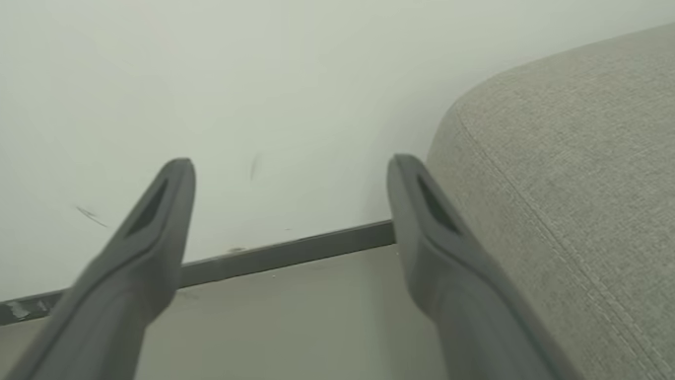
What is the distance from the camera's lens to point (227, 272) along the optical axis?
813mm

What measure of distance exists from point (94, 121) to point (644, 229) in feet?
2.060

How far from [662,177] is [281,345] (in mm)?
532

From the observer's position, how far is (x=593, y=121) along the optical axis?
13.35 inches

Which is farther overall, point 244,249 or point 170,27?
point 244,249

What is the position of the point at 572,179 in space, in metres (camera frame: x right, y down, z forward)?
(0.139, -0.007, 0.313)

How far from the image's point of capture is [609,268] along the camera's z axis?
26.6 centimetres

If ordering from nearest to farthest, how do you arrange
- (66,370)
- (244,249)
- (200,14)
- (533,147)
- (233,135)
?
(66,370)
(533,147)
(200,14)
(233,135)
(244,249)

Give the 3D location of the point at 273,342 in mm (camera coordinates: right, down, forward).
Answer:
(-91, 218, 700)

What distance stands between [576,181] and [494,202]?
0.195ft

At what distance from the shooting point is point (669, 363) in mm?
226

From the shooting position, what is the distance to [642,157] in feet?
0.983

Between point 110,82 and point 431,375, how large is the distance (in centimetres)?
55.9

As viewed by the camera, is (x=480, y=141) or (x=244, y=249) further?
(x=244, y=249)

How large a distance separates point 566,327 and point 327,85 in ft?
1.500

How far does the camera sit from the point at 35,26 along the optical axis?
0.568 m

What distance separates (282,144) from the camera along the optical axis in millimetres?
699

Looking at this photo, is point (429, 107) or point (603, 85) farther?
point (429, 107)

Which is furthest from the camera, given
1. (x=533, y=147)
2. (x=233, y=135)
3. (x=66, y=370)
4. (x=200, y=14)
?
(x=233, y=135)

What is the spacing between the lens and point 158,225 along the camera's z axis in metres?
0.087

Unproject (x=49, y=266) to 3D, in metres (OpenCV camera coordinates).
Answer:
(-0.479, 0.128, 0.763)

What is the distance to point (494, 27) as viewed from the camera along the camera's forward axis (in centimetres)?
64.4

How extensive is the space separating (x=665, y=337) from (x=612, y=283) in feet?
0.113
